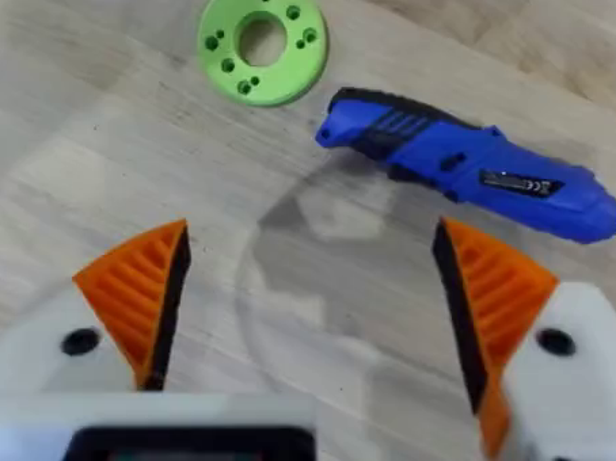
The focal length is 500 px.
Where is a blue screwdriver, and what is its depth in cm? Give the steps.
Position in the image: (472, 170)
Opposite edges: (473, 205), (499, 131)
Size in the image = sqrt((499 - 473)**2 + (205 - 131)**2) = 78 px
Physical size ~ 5.1 cm
Depth = focal length * physical size / size in the image = 500 * 5.1 / 78 = 32.7 cm
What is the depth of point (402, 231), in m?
0.364
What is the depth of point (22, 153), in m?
0.385
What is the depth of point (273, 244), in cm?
37.4
